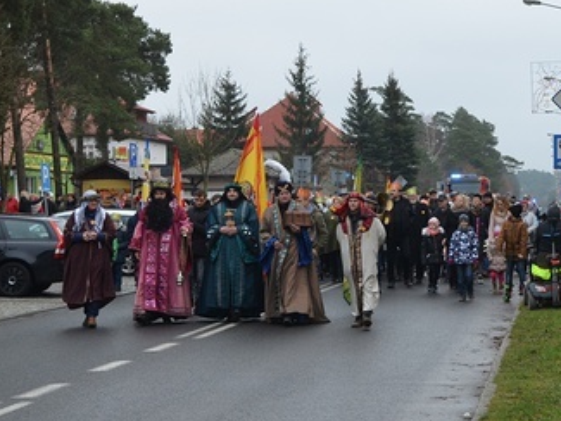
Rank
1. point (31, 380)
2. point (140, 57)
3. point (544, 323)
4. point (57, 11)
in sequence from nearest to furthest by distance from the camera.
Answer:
point (31, 380) < point (544, 323) < point (57, 11) < point (140, 57)

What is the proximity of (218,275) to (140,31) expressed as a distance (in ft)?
195

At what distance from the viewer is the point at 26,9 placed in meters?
38.0

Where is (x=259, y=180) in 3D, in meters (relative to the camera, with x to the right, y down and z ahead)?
(-0.30, -0.44, 20.53)

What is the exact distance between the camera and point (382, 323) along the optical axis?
61.0 ft

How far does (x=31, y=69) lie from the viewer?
46.4 m

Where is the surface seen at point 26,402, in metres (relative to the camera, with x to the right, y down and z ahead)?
(-1.95, 1.48, 11.23)

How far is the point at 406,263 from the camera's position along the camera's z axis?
2927 centimetres

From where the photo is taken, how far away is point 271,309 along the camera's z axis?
18386mm

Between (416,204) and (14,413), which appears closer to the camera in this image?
(14,413)

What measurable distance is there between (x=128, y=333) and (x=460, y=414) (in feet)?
24.2

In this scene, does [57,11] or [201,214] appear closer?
[201,214]

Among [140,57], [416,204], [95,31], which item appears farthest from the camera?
[140,57]

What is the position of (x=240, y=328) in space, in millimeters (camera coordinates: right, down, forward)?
(-484, 1467, 17710)

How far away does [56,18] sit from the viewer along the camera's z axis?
49.1 metres

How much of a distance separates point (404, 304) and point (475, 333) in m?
5.39

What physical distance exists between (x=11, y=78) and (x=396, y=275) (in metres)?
13.3

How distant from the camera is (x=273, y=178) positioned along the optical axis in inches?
1168

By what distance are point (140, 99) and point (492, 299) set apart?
2035 inches

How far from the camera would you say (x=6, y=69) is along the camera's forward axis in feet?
123

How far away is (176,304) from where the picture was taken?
1850cm

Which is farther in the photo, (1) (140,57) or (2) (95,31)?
(1) (140,57)

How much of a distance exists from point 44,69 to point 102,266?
3520 cm
